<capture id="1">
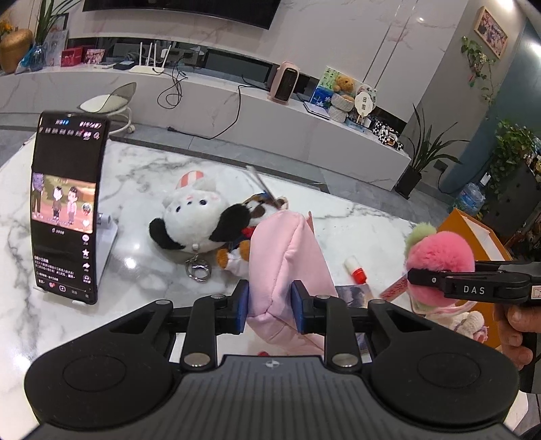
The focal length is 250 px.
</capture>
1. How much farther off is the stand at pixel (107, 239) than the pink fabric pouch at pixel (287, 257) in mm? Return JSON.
{"answer_mm": 104}
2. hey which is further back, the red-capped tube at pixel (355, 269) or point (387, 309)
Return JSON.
{"answer": "red-capped tube at pixel (355, 269)"}
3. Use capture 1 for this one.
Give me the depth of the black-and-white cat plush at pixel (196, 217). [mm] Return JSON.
{"answer_mm": 247}
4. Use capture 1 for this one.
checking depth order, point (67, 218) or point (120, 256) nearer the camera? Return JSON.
{"answer": "point (67, 218)"}
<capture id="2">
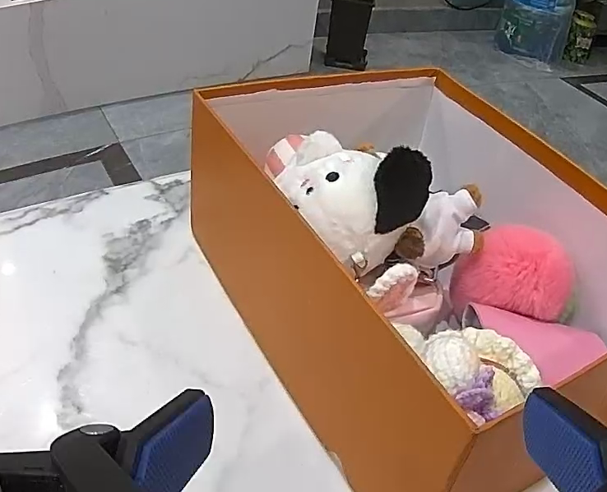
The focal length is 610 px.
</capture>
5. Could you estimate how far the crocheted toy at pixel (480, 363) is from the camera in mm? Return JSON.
{"answer_mm": 271}
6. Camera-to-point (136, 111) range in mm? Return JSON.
{"answer_mm": 1480}
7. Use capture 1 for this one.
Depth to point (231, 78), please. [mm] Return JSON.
{"answer_mm": 1402}
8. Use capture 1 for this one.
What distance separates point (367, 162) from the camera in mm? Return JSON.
{"answer_mm": 1559}
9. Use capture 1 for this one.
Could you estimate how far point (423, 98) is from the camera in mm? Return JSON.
{"answer_mm": 1477}
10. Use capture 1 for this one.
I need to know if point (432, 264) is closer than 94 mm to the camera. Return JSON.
{"answer": false}
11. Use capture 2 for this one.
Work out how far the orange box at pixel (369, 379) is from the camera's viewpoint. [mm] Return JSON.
{"answer_mm": 270}
